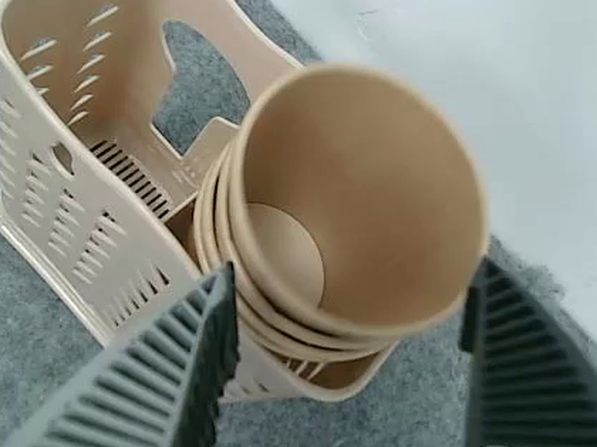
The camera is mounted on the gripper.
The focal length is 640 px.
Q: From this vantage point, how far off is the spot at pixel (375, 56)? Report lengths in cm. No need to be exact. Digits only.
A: 41
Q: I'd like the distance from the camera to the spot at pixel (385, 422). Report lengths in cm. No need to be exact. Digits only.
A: 37
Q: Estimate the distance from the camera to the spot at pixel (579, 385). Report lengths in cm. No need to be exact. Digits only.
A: 9
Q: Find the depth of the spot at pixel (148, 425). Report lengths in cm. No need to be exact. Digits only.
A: 9
